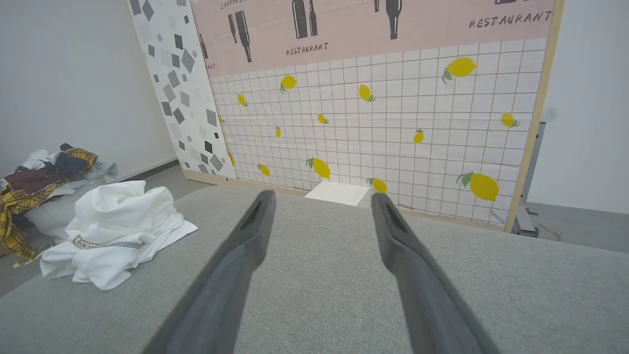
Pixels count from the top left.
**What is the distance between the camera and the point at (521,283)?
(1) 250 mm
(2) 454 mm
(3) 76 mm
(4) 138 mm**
(1)

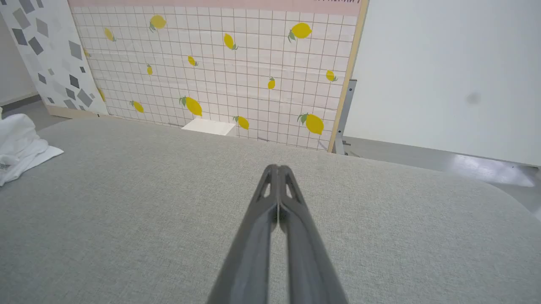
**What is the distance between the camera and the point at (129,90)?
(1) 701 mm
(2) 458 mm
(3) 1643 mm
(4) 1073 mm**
(4)

